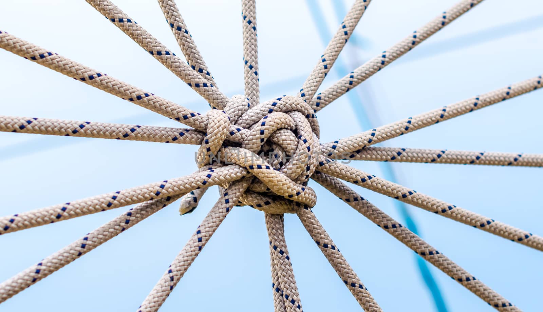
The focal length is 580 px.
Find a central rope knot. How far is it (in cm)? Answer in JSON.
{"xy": [265, 150], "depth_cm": 41.7}
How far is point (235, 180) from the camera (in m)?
0.408
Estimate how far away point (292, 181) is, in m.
0.403
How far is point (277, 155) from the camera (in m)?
0.411
